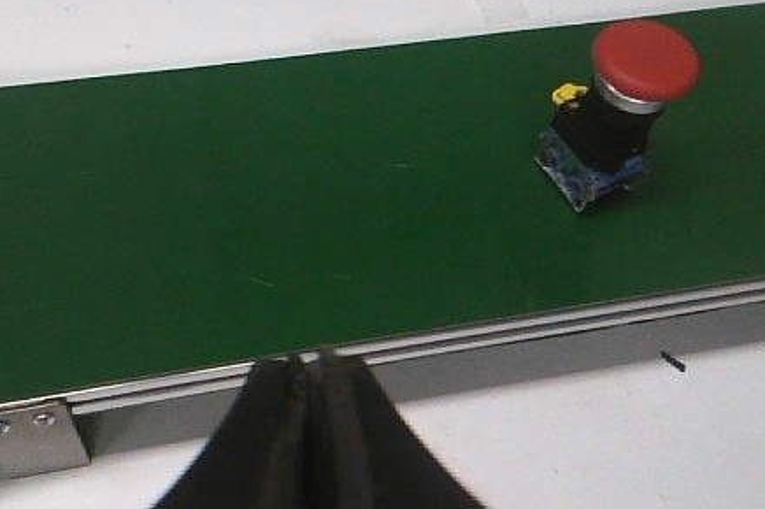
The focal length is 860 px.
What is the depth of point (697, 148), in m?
0.382
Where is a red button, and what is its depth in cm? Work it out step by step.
Pixel: (643, 55)
Endpoints: (595, 60), (699, 60)
Apparent size = 699 - 595 = 104 px
Actual size ≈ 3.6 cm
Distance = focal length · actual size / apparent size = 860 · 3.6 / 104 = 29.8 cm
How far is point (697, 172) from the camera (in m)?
0.374
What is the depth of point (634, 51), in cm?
31.3
